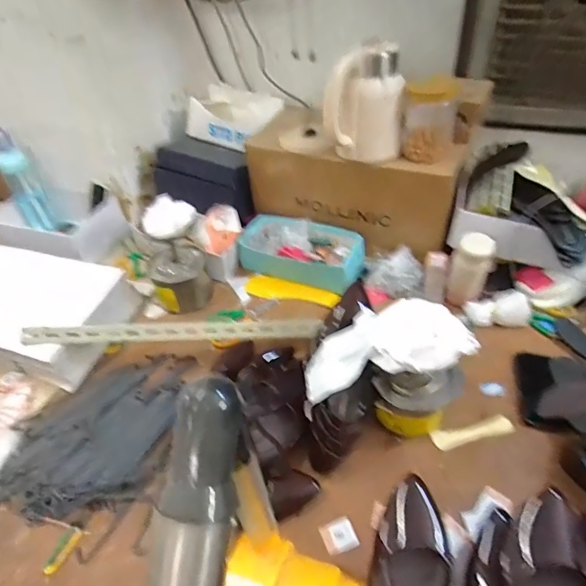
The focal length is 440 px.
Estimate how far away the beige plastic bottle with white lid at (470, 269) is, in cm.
94.7
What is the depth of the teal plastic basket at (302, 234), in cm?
109.2
